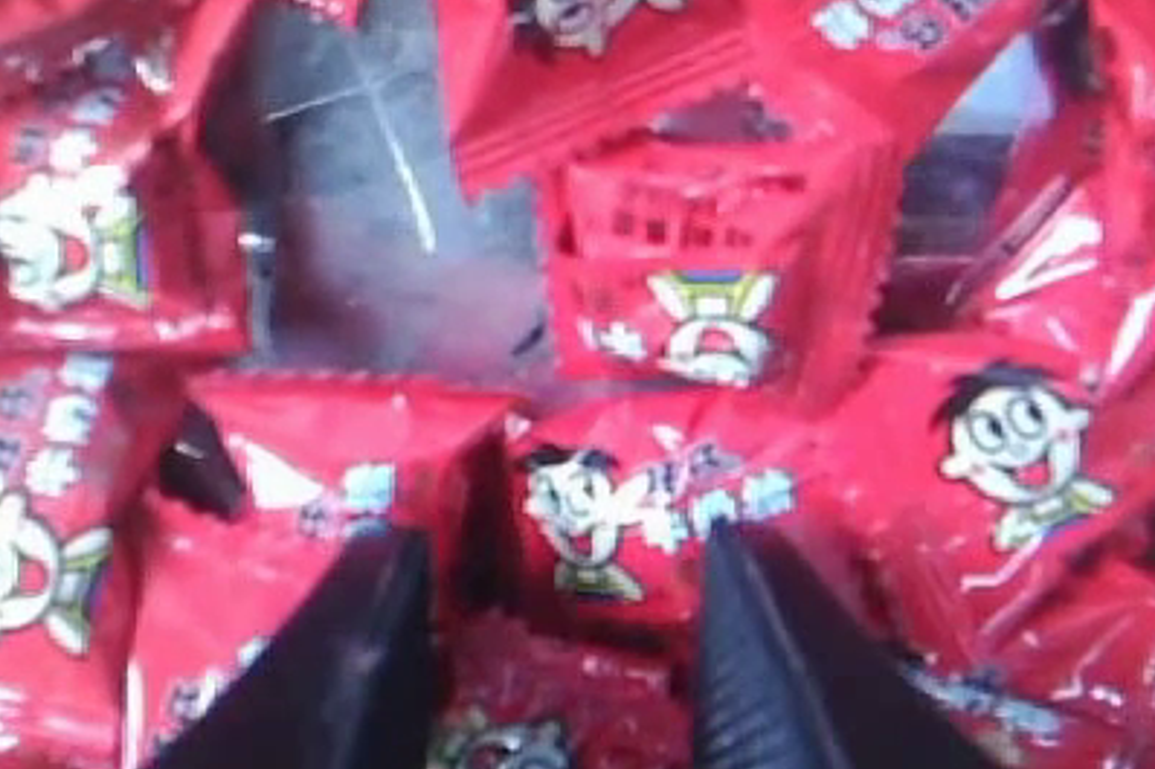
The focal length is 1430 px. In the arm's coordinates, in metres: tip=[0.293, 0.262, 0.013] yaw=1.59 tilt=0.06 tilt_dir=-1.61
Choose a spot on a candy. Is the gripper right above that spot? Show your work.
Candy: pixel (619, 509)
Where the gripper would land: (575, 539)
Gap right in the image: about 0.004 m
Gap up in the image: about 0.004 m
Image right, in the arm's axes = (cos(yaw), sin(yaw)) = (cos(1.59), sin(1.59)) = (-0.019, 1.000)
Image up, in the arm's axes = (-sin(yaw), cos(yaw)) = (-1.000, -0.019)
Move = gap right * image right + gap up * image up = 0.004 * (-0.019, 1.000) + 0.004 * (-1.000, -0.019) = (-0.004, 0.004) m
Target = tip + move = (0.293, 0.262) + (-0.004, 0.004) = (0.289, 0.266) m
Distance to move = sqrt((-0.004)^2 + 0.004^2) = 0.006 m
Lined up (within 0.02 m)? 0.006 < 0.02, so yes
